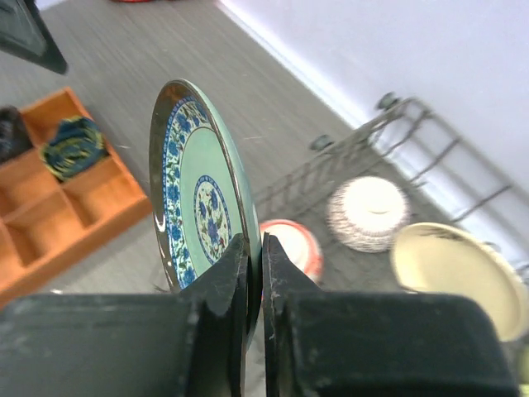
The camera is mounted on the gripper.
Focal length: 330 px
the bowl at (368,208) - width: 0.09 m
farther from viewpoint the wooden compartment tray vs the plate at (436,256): the wooden compartment tray
